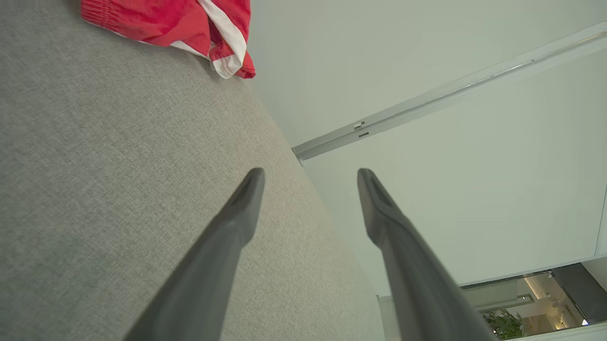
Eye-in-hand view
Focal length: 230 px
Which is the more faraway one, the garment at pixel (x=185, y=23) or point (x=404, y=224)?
The garment at pixel (x=185, y=23) is further away.
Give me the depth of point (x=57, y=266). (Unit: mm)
That's 119 mm.
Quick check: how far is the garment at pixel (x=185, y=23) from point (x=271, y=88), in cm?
About 51.8 cm.
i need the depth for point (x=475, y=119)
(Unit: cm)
Roughly 71.4 cm.
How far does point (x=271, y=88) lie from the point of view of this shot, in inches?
Roughly 28.7 in from the viewpoint.
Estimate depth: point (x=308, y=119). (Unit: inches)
It's 30.5 in away.
